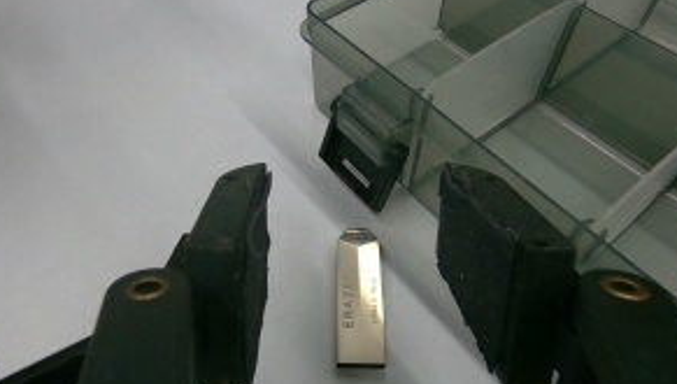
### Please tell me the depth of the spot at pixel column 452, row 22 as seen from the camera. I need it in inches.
I'd estimate 7.5 inches.

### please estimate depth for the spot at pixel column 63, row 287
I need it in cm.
Depth: 13.8 centimeters.

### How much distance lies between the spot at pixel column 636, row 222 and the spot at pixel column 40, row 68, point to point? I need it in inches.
Estimated: 8.5 inches.

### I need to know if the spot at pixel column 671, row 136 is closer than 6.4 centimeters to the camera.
no

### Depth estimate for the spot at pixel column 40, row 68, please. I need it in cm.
That's 19.1 centimeters.

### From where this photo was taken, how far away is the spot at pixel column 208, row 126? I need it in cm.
It's roughly 17.4 centimeters from the lens.

